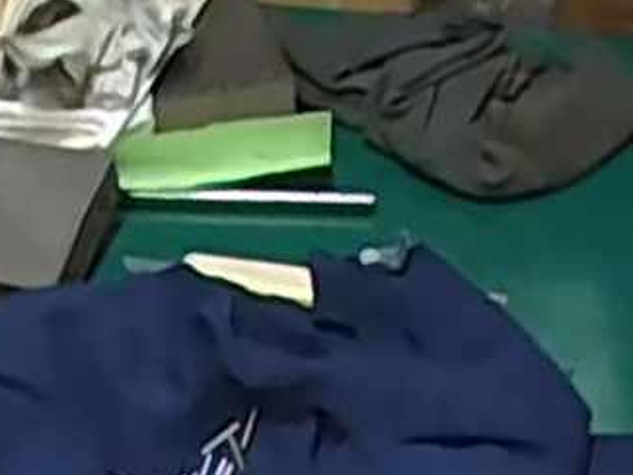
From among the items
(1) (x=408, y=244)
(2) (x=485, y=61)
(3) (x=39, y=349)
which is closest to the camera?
(3) (x=39, y=349)

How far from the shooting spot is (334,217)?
604mm

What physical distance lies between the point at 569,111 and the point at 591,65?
53mm

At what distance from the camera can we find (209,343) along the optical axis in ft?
1.604

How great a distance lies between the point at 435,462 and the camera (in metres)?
0.464

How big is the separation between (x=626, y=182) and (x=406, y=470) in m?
0.196

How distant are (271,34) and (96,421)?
0.809ft

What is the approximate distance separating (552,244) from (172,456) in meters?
0.190

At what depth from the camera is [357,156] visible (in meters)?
0.649

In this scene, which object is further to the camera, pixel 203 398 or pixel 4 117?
pixel 4 117

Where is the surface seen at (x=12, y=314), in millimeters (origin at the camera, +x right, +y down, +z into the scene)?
(-106, 27, 498)

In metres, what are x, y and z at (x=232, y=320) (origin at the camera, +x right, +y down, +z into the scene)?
(-0.029, 0.029, 0.503)

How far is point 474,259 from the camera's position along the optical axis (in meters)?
0.562

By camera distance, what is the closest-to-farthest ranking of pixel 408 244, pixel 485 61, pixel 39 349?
pixel 39 349 → pixel 408 244 → pixel 485 61

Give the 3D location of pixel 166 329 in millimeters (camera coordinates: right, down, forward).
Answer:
(-52, 32, 493)

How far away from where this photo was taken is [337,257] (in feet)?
1.860

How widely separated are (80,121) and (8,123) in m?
0.032

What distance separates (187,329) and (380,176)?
16.7 centimetres

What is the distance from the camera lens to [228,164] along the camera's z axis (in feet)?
1.993

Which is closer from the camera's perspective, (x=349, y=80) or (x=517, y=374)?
(x=517, y=374)

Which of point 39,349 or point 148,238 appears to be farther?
point 148,238

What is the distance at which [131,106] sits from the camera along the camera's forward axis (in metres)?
0.604

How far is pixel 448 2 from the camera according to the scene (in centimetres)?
186.1
